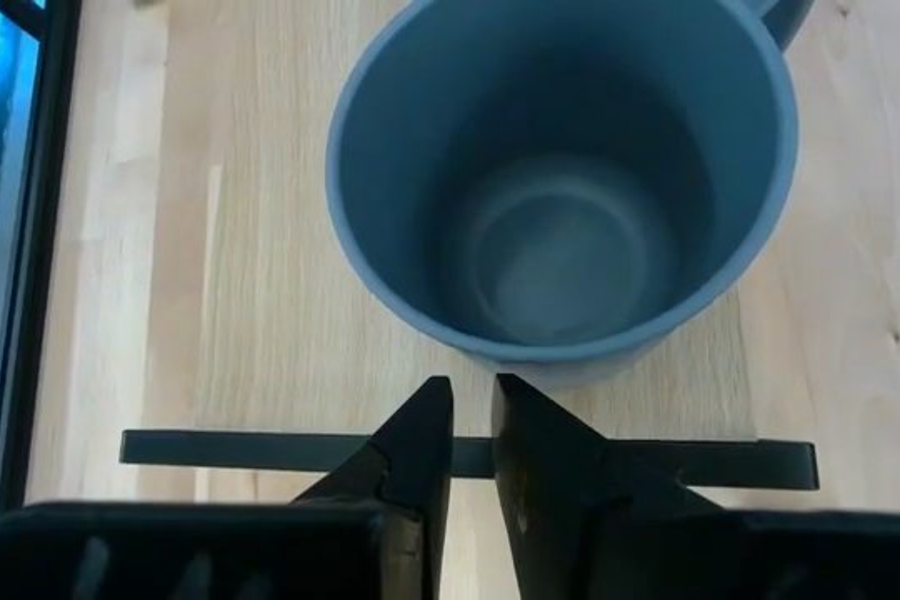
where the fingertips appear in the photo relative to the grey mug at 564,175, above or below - below
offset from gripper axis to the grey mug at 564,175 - 3.6 cm right and 3.5 cm up
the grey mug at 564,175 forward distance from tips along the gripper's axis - 8.8 cm
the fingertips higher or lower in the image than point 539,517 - higher
